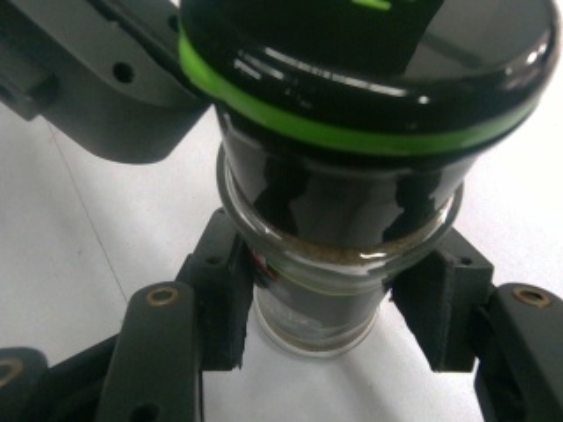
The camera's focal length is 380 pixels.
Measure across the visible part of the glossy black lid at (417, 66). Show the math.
Physical size ≈ 3.1 cm
Edges: (210, 66), (553, 66)
Size in pixels = 553 - 210 = 343 px
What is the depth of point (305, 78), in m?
0.031
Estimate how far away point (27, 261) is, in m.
0.140
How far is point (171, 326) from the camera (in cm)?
4.9
